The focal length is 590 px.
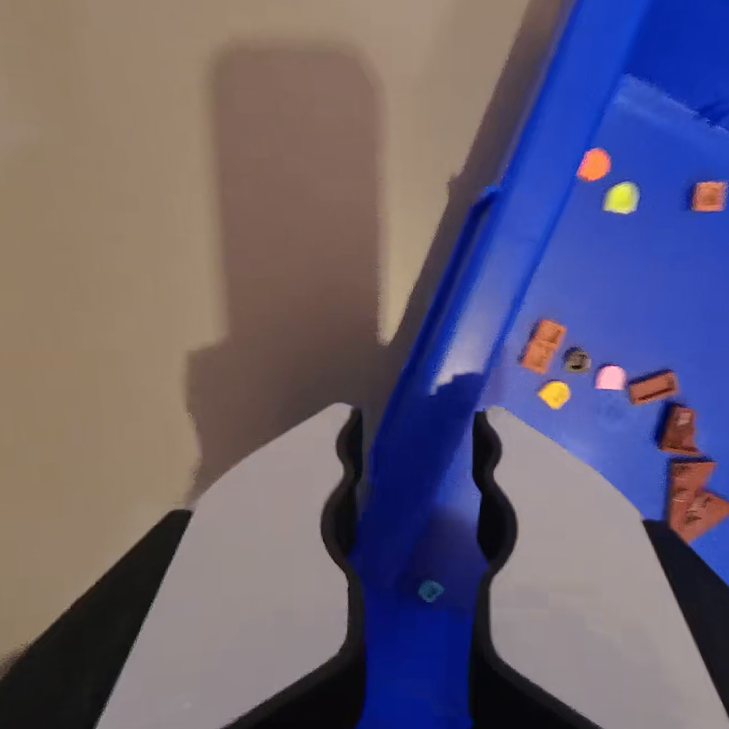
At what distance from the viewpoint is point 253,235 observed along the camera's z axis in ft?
0.628

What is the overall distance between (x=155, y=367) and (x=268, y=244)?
5.3 centimetres

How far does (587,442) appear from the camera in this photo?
19.7 cm

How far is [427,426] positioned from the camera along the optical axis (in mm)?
148

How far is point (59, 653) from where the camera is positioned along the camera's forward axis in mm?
70

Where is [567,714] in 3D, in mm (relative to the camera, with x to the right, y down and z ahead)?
(23, 39, 59)

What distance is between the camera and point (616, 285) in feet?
0.624

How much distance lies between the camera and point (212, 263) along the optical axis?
19.2 cm

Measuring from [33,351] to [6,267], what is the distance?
0.082ft

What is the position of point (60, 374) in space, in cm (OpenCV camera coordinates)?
(-9.4, 0.6, 19.7)

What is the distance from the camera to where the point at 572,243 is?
7.42 inches

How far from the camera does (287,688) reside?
63mm

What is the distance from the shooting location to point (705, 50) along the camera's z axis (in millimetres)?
156

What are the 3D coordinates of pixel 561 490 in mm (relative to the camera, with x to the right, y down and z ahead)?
(34, 22, 96)

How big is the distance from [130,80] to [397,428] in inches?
4.88
